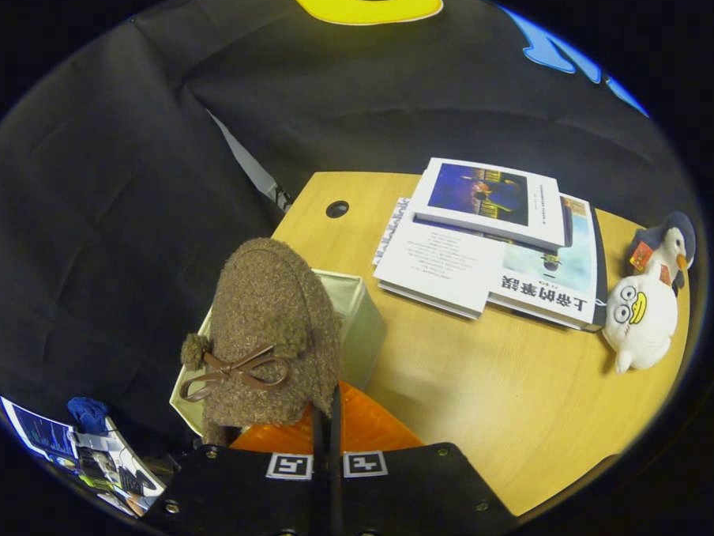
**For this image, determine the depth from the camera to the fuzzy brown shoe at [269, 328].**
11.6 centimetres

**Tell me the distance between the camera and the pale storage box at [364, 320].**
27.7 centimetres

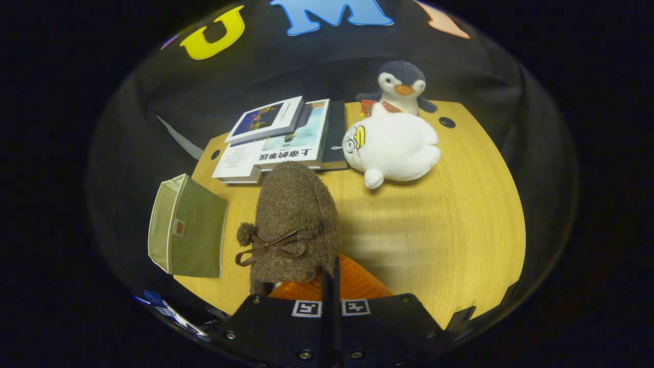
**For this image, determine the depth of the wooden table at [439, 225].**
27.3 centimetres

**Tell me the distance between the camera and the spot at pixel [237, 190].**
43.7 centimetres

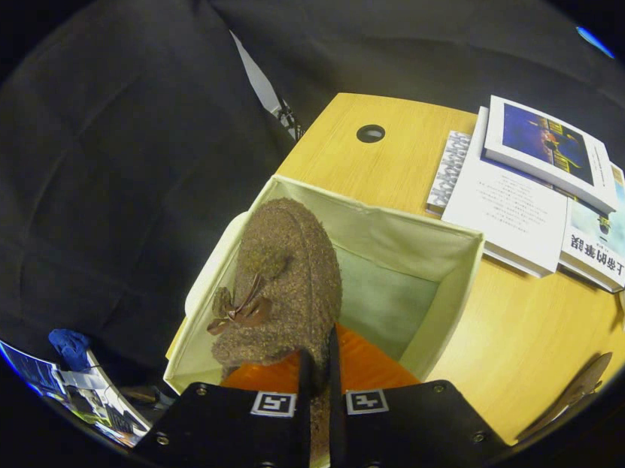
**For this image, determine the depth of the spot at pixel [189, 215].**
70.6 centimetres

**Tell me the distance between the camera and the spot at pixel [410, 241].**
20.3 centimetres

